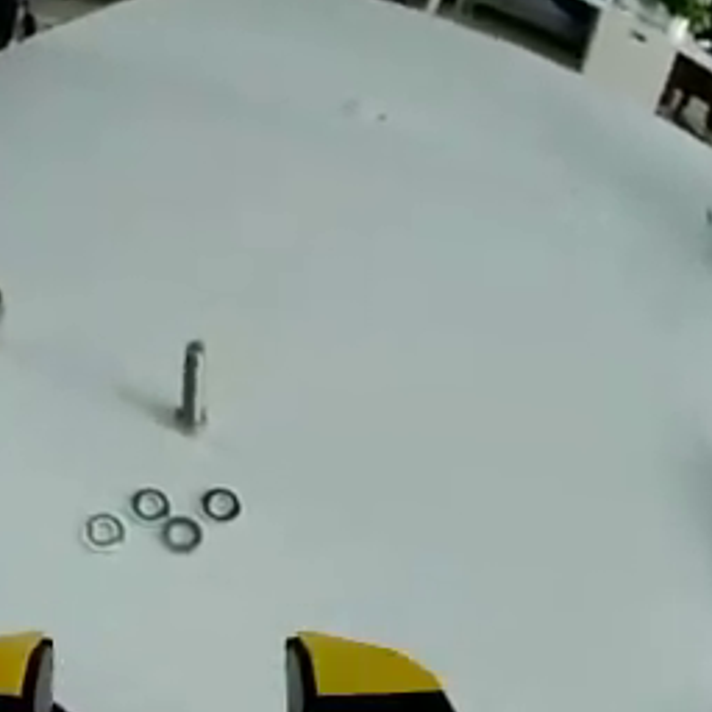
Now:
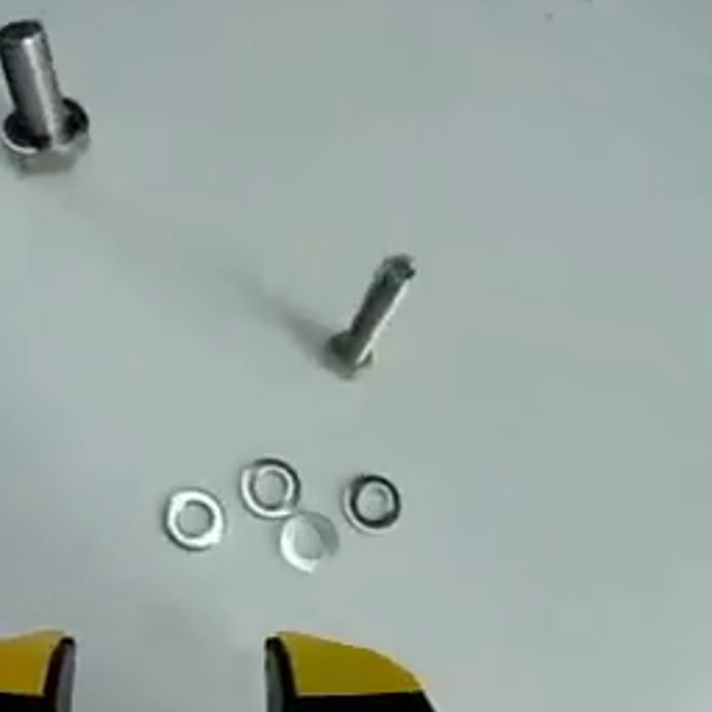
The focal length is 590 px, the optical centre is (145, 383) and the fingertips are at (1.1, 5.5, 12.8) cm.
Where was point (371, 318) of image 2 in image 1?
[191, 389]
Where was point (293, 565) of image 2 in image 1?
[172, 552]
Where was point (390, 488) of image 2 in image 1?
[230, 495]
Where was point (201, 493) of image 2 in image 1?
[104, 516]
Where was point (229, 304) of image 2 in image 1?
[111, 398]
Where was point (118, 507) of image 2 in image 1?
[51, 532]
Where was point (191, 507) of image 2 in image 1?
[98, 525]
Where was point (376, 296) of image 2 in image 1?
[188, 371]
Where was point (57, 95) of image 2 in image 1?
out of view
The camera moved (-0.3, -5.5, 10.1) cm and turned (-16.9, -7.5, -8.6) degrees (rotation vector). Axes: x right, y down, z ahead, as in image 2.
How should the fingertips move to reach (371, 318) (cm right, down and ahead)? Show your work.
Same point in image 1: (191, 389)
Lens distortion: small
Without the rotation = (191, 389) rotated by (16.9, 7.5, 8.6) degrees = (286, 223)
Parallax in y = 223 - 318 = -95 px
Pixels from centre = 223 - 383 = -160 px
Depth = (focal length * move down - pixels from centre * move ahead) / parallax = (590 * (-5.5) - (-160) * 10.1) / (-95) = (-3245 - (-1616)) / (-95) = -1629 / (-95) = 17.1 cm
Right of the camera ~ 6.9 cm
Down from the camera ~ -2.0 cm
From the fingertips = (right, down, depth) - fingertips = (6.9, -2.0, 17.1) - (1.1, 5.5, 12.8) = (5.8, -7.5, 4.3) cm
Between the fingers? no
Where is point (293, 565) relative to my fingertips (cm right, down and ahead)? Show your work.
Same point in image 1: (172, 552)
Lens distortion: small
Without the rotation = (172, 552) rotated by (16.9, 7.5, 8.6) degrees = (236, 383)
Parallax in y = 383 - 565 = -182 px
Pixels from centre = 383 - 383 = 0 px
Depth = (focal length * move down - pixels from centre * move ahead) / parallax = (590 * (-5.5) - 0 * 10.1) / (-182) = (-3245 - 0) / (-182) = -3245 / (-182) = 17.8 cm
Right of the camera ~ 4.7 cm
Down from the camera ~ 5.8 cm
From the fingertips = (right, down, depth) - fingertips = (4.7, 5.8, 17.8) - (1.1, 5.5, 12.8) = (3.6, 0.3, 5.0) cm
Between the fingers? no
